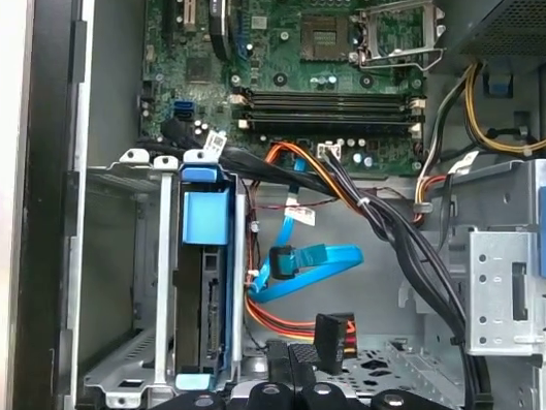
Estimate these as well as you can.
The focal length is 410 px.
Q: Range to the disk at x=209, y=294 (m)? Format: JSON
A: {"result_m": 0.211}
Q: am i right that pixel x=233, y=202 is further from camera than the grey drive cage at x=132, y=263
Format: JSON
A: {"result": false}
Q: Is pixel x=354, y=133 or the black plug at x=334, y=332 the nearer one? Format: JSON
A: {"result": "black plug at x=334, y=332"}
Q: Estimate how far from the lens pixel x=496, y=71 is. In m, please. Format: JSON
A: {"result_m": 0.362}
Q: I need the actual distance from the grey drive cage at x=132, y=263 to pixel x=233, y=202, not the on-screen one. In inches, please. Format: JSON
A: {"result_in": 6.7}
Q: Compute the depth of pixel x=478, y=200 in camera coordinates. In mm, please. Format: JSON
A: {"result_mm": 263}
